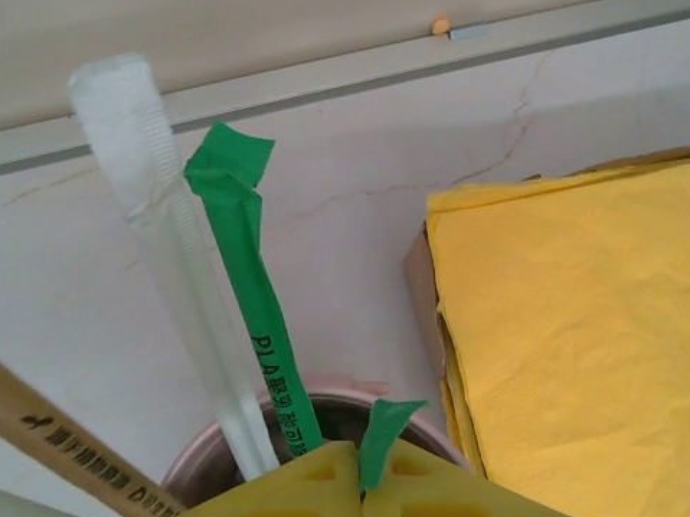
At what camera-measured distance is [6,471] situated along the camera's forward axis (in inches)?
10.22

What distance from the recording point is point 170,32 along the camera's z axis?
305 mm

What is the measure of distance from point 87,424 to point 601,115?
0.318 meters

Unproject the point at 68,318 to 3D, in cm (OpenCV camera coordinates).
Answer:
(-13.7, 3.0, 28.2)

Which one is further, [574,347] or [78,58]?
[78,58]

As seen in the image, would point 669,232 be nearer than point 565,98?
Yes

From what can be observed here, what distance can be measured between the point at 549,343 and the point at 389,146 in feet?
0.469

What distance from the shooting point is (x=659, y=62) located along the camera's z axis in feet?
1.100

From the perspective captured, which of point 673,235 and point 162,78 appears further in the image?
point 162,78

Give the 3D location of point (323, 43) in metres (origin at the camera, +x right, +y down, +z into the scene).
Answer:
(-0.013, -0.130, 0.342)

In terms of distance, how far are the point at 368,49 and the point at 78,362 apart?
0.240 m

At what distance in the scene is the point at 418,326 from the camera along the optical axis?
281mm

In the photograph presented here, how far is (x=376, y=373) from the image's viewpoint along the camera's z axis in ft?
0.900

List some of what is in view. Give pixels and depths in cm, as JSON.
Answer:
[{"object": "green-wrapped straw", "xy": [391, 428], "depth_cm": 7.8}]

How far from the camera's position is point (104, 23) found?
11.26 inches

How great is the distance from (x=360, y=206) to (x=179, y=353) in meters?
0.119

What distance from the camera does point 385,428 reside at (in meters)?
0.078

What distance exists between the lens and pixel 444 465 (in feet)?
0.262
